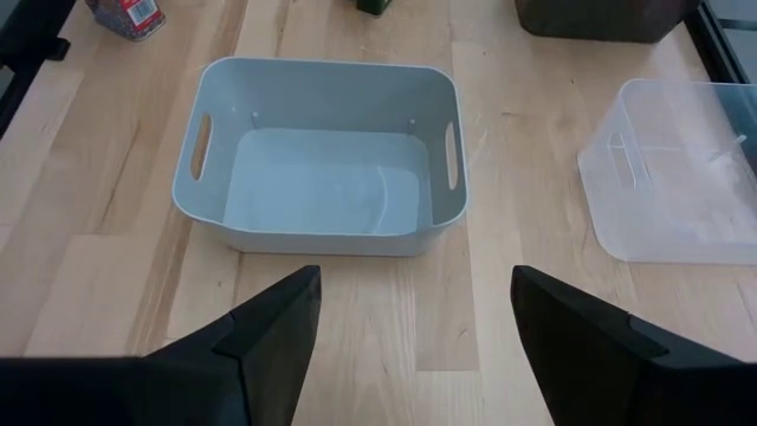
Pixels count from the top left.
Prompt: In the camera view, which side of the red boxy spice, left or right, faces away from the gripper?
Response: Left

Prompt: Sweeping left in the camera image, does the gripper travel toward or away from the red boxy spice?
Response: Toward

